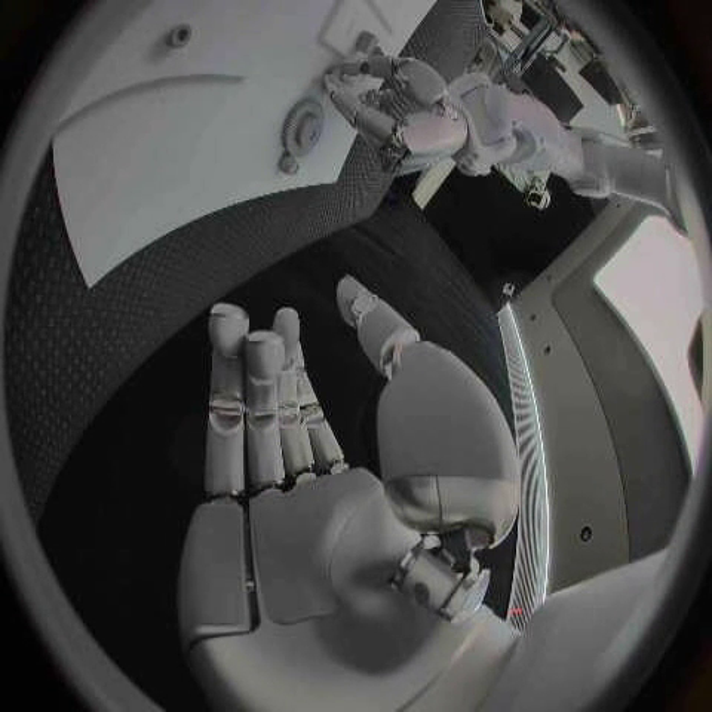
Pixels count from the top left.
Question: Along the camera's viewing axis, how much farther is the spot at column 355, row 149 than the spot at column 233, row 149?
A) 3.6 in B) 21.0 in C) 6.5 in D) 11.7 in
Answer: C

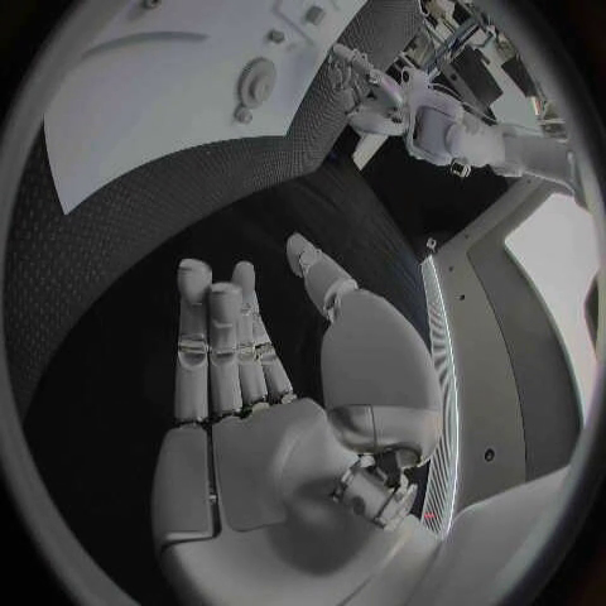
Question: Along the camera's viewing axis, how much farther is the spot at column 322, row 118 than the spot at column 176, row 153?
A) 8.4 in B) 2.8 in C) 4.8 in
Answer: A

